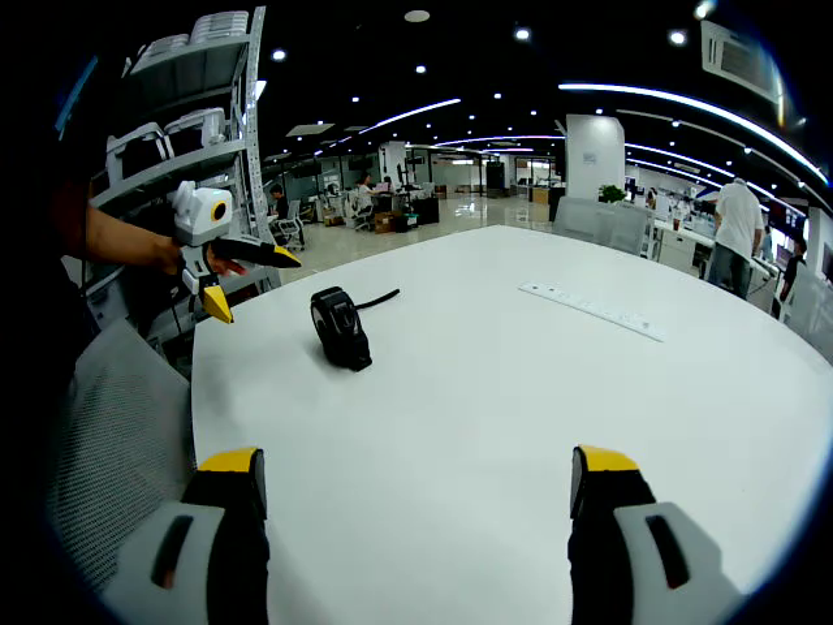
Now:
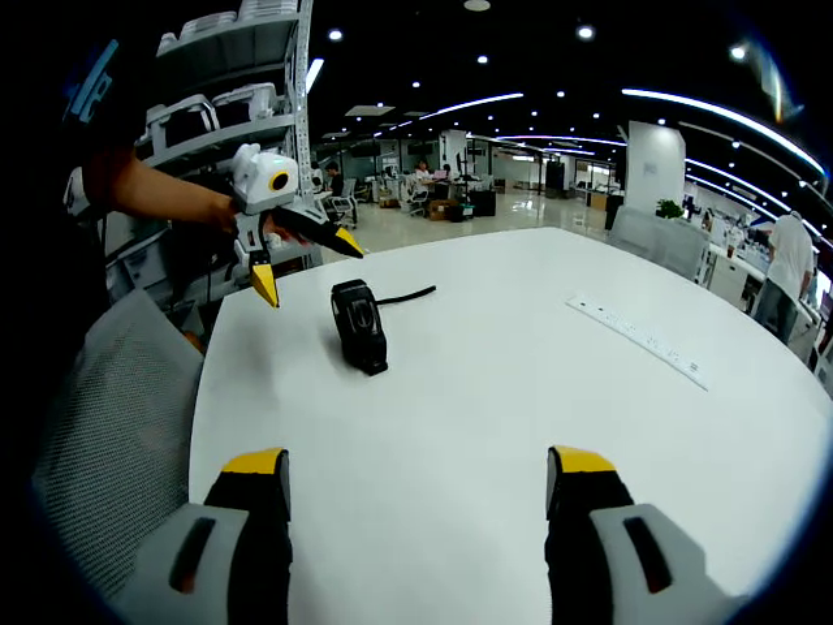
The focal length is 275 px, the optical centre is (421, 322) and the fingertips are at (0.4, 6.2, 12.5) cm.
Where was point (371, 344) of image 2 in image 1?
[354, 343]
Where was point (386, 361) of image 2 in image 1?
[370, 356]
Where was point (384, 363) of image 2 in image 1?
[369, 359]
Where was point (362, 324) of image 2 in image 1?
[346, 325]
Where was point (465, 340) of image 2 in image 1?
[436, 332]
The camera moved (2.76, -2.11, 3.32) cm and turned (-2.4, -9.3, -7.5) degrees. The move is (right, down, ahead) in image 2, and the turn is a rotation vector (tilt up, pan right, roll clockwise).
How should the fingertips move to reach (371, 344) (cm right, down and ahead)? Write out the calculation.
Match in image 1: (354, 343)
Lens distortion: small
Without the rotation = (354, 343) rotated by (2.4, 9.3, 7.5) degrees = (398, 325)
Parallax in x = 398 − 371 = 27 px
Pixels from centre = 398 − 421 = -23 px
Depth = (focal length × move right − pixels from centre × move ahead) / parallax = (275 × 2.76 − (-23) × 3.32) / 27 = (759 − (-76.36)) / 27 = 835.36 / 27 = 30.9 cm
Right of the camera = (x − centre x) × depth / focal length = (371 − 421) × 30.9 / 275 = -5.6 cm
Down from the camera = (y − centre y) × depth / focal length = (344 − 322) × 30.9 / 275 = 2.5 cm
Offset = (right, down, depth) − fingertips = (-5.6, 2.5, 30.9) − (0.4, 6.2, 12.5) = (-6.0, -3.7, 18.4) cm
Would the fingertips close on that exact spot? no
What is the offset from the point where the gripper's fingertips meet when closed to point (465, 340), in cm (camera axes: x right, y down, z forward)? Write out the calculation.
Match in image 1: (436, 332)
Lens distortion: small
Without the rotation = (436, 332) rotated by (2.4, 9.3, 7.5) degrees = (481, 325)
Parallax in x = 481 − 465 = 16 px
Pixels from centre = 481 − 421 = 60 px
Depth = (focal length × move right − pixels from centre × move ahead) / parallax = (275 × 2.76 − 60 × 3.32) / 16 = (759 − 199.2) / 16 = 559.8 / 16 = 35.0 cm
Right of the camera = (x − centre x) × depth / focal length = (465 − 421) × 35.0 / 275 = 5.6 cm
Down from the camera = (y − centre y) × depth / focal length = (340 − 322) × 35.0 / 275 = 2.3 cm
Offset = (right, down, depth) − fingertips = (5.6, 2.3, 35.0) − (0.4, 6.2, 12.5) = (5.2, -3.9, 22.5) cm
Would the fingertips close on that exact spot? no
